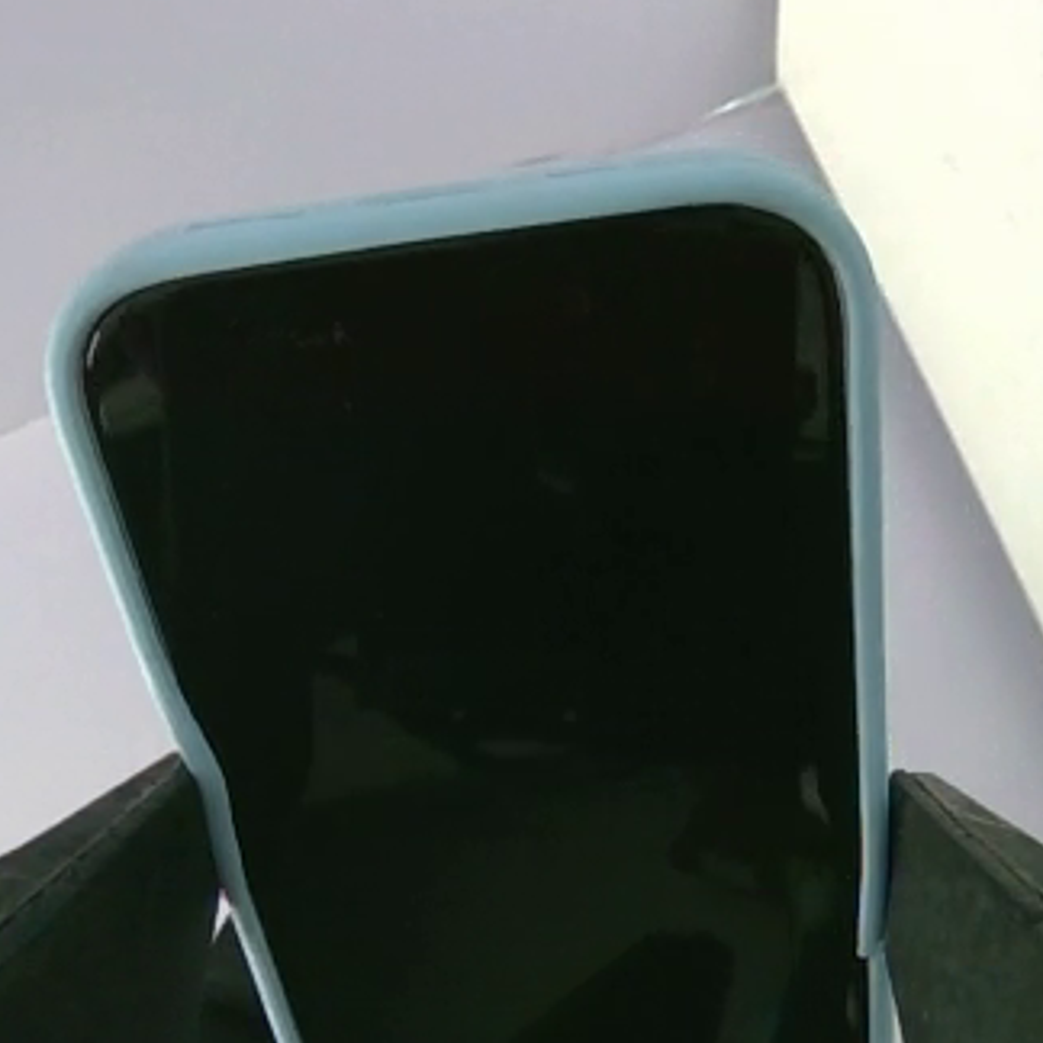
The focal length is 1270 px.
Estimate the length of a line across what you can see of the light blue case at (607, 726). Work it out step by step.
True size ~ 7.0 cm
Edge pixels: (191, 767), (883, 700)
Apparent size = sqrt((883 - 191)**2 + (767 - 700)**2) = 695 px
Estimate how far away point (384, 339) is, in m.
0.108
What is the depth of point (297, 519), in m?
0.116
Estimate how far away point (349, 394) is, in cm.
11.0
